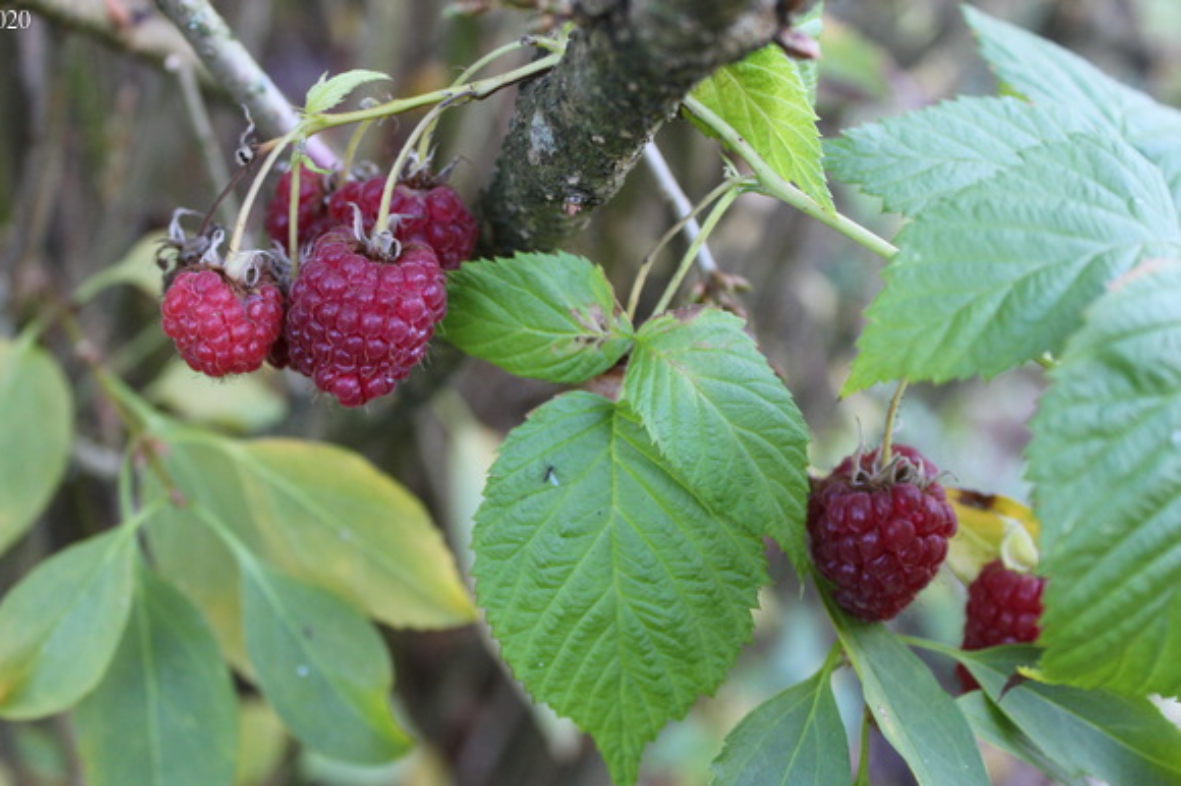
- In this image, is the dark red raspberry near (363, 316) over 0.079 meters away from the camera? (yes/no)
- yes
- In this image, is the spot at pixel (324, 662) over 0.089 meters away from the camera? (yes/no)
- yes
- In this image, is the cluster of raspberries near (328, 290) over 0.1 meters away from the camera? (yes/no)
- yes
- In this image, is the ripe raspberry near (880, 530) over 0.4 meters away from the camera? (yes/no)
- no
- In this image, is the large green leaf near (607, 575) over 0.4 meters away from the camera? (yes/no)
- no
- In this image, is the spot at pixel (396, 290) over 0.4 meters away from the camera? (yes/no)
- no
